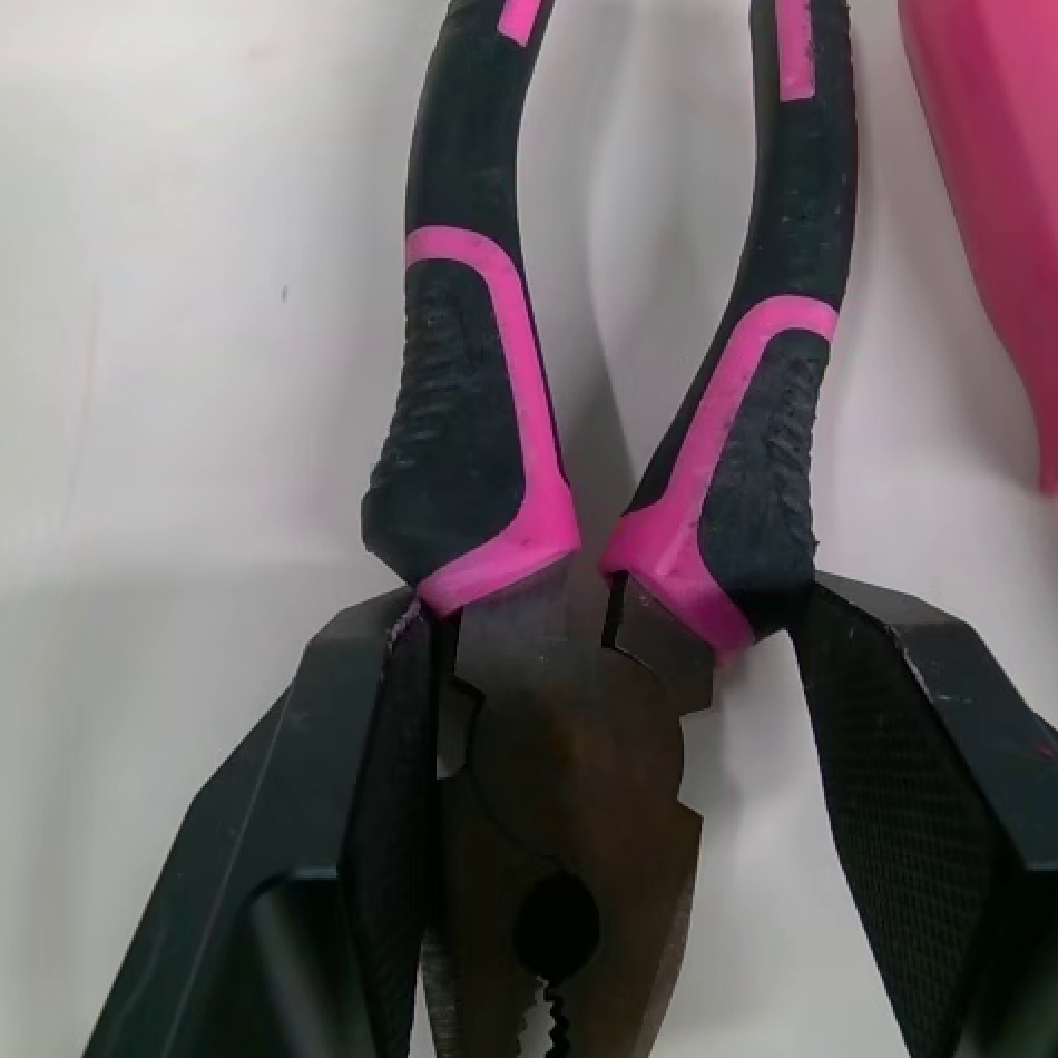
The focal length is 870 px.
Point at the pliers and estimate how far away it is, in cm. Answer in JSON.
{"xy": [566, 829], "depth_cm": 7.8}
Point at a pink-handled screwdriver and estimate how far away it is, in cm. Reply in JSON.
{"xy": [1056, 179], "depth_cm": 10.1}
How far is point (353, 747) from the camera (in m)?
0.063
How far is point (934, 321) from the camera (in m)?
0.118
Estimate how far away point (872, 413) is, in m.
0.112
